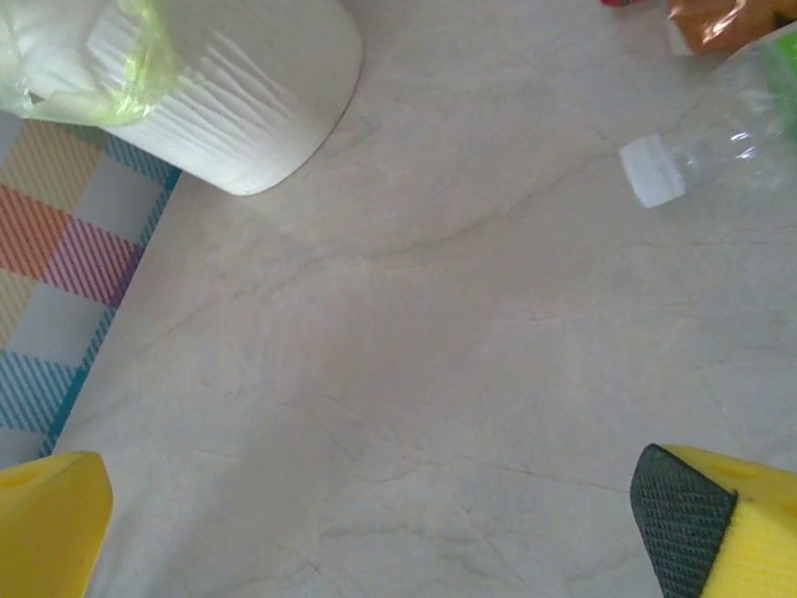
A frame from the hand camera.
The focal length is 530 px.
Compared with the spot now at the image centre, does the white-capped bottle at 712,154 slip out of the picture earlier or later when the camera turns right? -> Later
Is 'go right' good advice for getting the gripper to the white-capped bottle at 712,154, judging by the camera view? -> Yes
